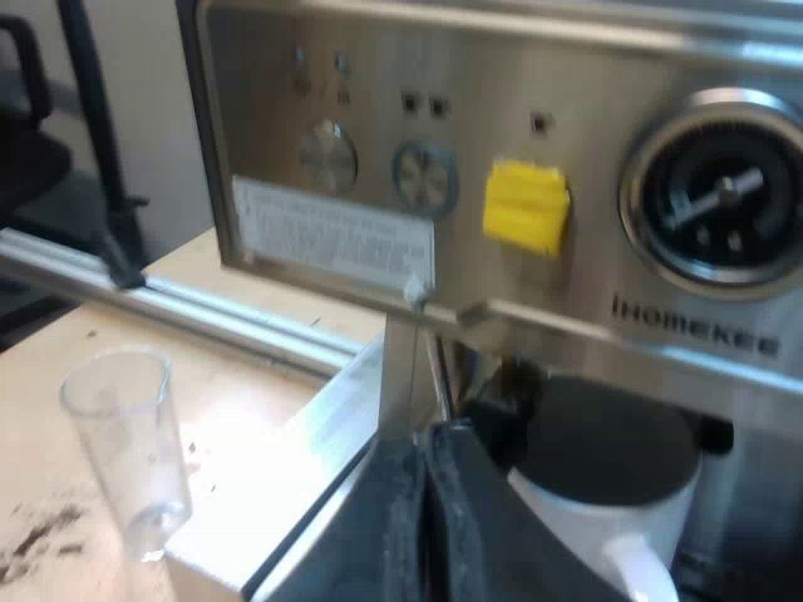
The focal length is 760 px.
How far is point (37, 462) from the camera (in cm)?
50.8
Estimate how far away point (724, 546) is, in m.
0.356
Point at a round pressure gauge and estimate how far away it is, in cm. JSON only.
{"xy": [722, 200], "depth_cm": 17.5}
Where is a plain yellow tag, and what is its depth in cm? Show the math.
Pixel: (523, 205)
Edge pixels: (485, 198), (567, 216)
Size in pixels = sqrt((567 - 485)**2 + (216 - 198)**2) = 84 px
True size ~ 2.1 cm
Distance from the camera = focal length * true size / size in pixels = 760 * 2.1 / 84 = 19.0 cm
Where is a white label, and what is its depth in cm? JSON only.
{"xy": [333, 232], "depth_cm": 22.6}
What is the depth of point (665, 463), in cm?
29.2
